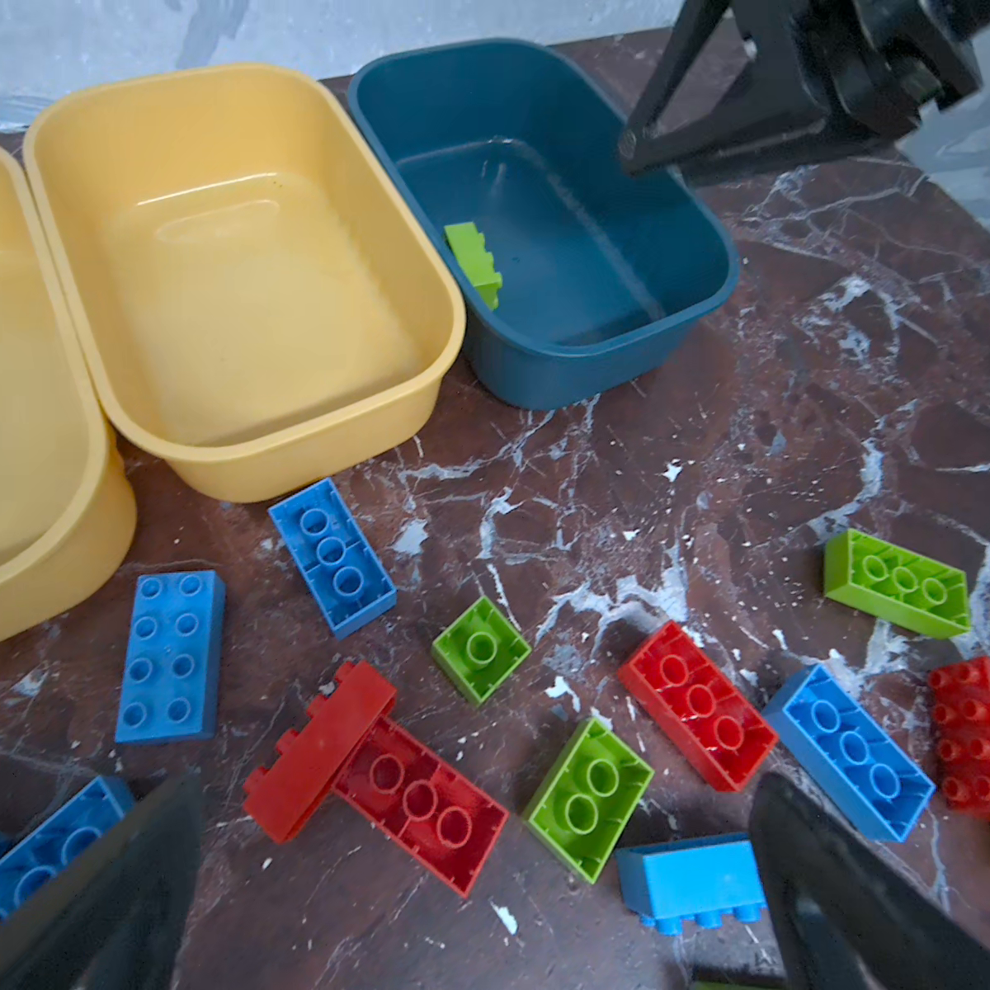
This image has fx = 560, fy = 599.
To reach the blue brick near column 870, row 778, does the red lego near column 672, row 678 need to go left or right, judging by the image?
right
Toward which side of the frame must the blue brick near column 870, row 778 be moved to get to the blue lego near column 177, row 613? Say left or right.
left
Would moving the gripper ahead by 6.5 cm carry its fingertips past the blue lego near column 177, row 613? Return a boolean.
false
